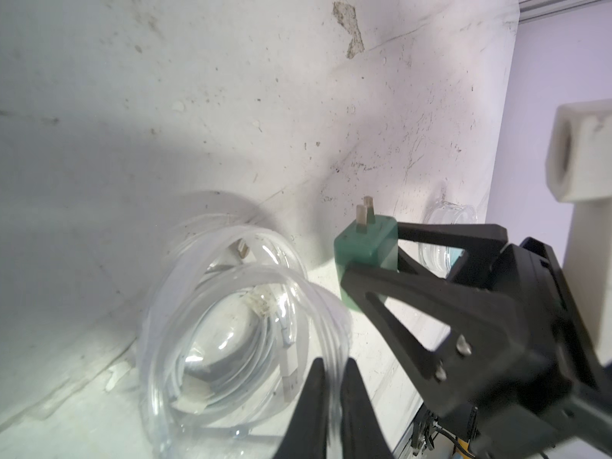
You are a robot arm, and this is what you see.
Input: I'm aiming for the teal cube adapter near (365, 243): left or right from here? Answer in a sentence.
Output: Measured against the claw, the teal cube adapter near (365, 243) lies right.
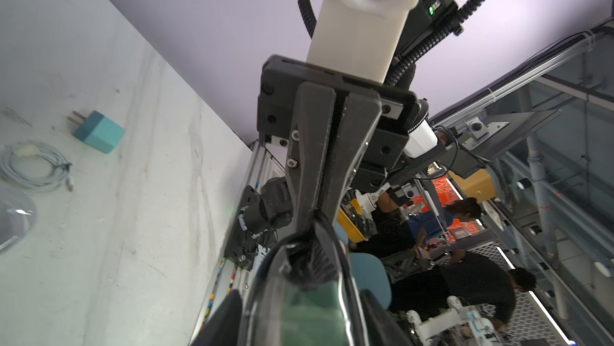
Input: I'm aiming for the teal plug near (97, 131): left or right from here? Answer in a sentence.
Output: Measured against the claw, the teal plug near (97, 131) lies left.
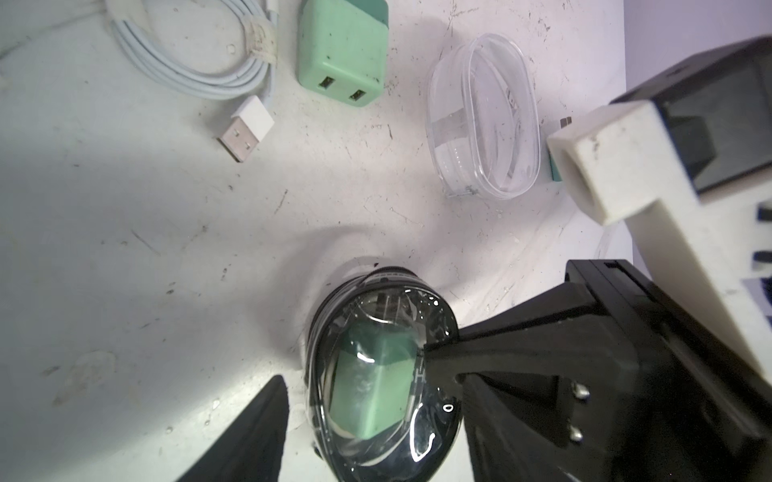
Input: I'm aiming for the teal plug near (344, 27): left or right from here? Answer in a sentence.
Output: Measured against the claw, the teal plug near (344, 27) lies left.
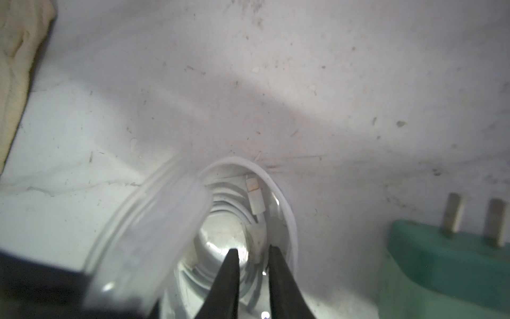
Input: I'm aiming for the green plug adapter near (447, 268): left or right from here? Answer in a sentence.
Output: Measured against the claw, the green plug adapter near (447, 268) lies right.
